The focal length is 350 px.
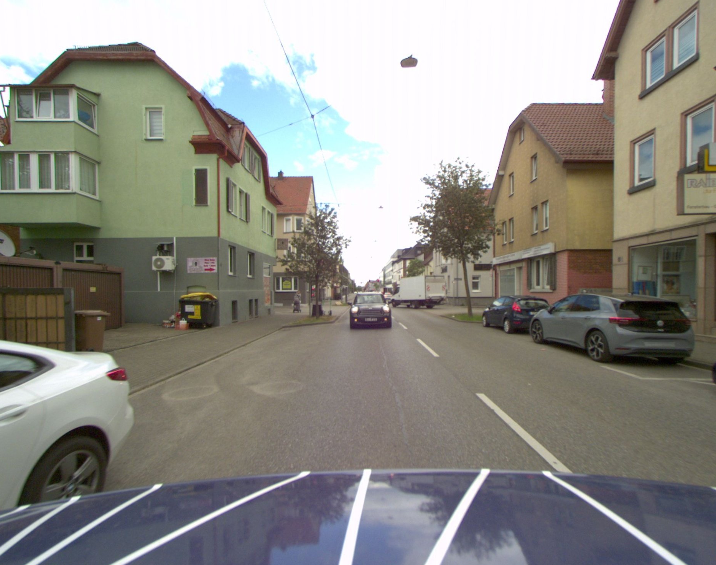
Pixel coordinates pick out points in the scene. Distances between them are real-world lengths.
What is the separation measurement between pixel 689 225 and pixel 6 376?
14252 mm

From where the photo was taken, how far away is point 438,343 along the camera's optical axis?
422 inches

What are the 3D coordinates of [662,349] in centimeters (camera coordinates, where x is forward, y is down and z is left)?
(662, 133, -596)

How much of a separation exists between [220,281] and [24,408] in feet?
45.6

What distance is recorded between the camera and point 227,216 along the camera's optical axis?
54.6ft

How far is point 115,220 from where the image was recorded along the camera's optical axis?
15.5 metres

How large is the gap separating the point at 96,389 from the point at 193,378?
4.83 metres

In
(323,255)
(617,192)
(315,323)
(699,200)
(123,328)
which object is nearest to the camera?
(699,200)

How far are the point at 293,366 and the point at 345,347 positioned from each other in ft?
8.70

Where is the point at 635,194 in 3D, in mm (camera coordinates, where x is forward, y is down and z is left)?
(11968, -3053, -9658)

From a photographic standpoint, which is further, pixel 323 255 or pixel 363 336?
pixel 323 255

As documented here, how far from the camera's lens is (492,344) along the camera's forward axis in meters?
10.6

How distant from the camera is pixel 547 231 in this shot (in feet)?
58.3

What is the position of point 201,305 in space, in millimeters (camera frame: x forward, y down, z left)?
(14179, 962, 6244)

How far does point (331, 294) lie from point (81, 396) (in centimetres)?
5756

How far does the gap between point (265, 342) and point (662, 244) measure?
13.4m

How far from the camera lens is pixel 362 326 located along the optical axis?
1405 centimetres

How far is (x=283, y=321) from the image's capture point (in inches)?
772

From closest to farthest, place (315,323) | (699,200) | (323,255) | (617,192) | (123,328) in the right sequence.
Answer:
(699,200), (617,192), (123,328), (315,323), (323,255)

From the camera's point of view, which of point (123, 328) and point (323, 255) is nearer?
point (123, 328)

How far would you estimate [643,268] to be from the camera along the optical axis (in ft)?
39.6

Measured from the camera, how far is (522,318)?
12.3 meters

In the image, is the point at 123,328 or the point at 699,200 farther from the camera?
the point at 123,328
